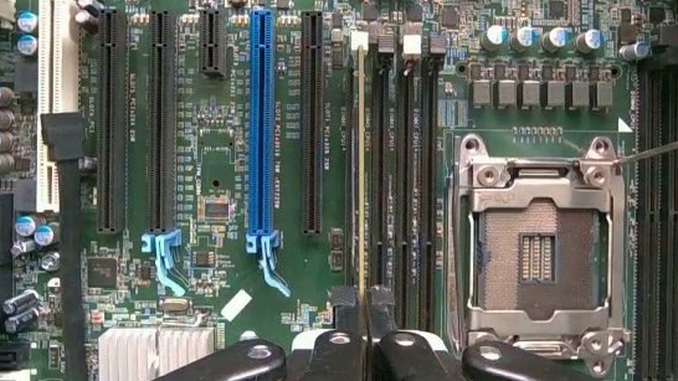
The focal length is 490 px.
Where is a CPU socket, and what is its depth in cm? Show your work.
Location: (537, 221)
Edge pixels: (457, 257), (623, 253)
Span in the image = sqrt((623 - 457)**2 + (257 - 253)**2) = 166 px
Real span ~ 7.2 cm
Distance = focal length * real span / span in the image = 490 * 7.2 / 166 = 21.3 cm
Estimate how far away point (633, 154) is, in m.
0.210
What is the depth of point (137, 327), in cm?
20.4
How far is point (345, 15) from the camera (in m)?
0.207
